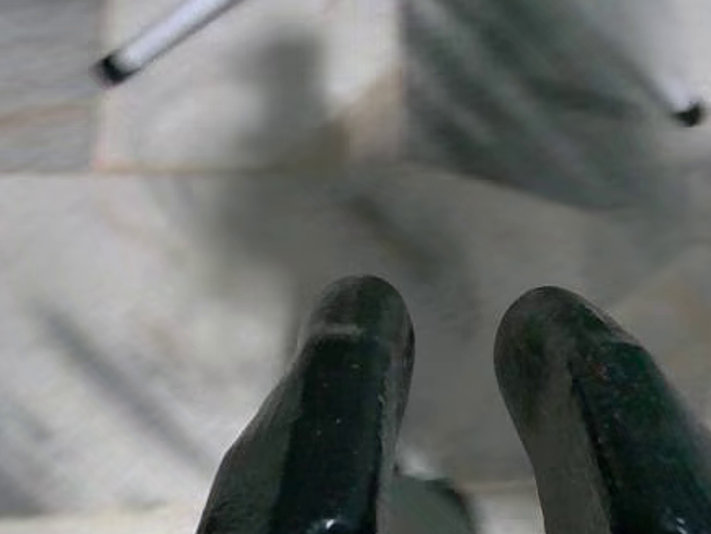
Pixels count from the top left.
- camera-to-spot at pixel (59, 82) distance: 66 cm
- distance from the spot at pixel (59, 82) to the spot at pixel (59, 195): 11 cm
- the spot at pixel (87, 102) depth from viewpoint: 66 cm
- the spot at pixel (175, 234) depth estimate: 64 cm
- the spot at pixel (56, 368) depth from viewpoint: 62 cm
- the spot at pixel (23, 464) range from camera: 61 cm
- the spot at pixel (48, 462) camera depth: 61 cm
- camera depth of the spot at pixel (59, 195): 64 cm
